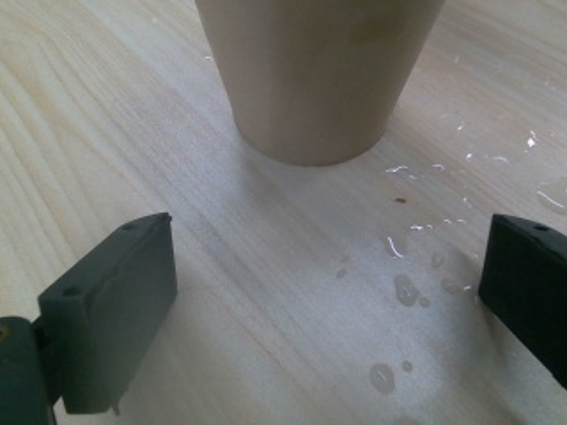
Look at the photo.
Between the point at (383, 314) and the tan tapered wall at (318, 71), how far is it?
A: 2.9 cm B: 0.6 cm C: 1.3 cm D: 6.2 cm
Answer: D
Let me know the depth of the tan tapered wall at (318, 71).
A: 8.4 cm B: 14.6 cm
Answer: A
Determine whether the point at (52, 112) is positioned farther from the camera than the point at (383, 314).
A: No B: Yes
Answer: B
